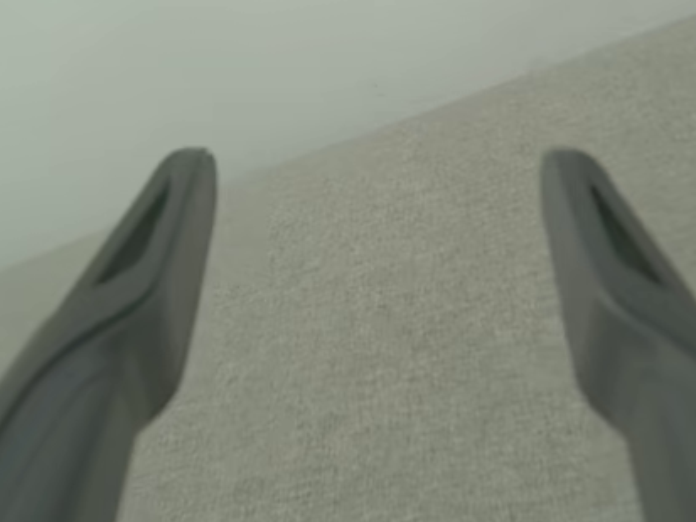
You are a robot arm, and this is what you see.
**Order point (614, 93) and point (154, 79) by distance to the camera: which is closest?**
Point (614, 93)

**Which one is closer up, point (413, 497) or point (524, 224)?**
Point (413, 497)

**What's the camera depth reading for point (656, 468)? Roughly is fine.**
About 0.08 metres

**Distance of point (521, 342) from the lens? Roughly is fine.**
About 0.29 metres

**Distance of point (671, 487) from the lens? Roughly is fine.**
About 0.07 metres

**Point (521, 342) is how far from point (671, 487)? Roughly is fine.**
About 0.22 metres

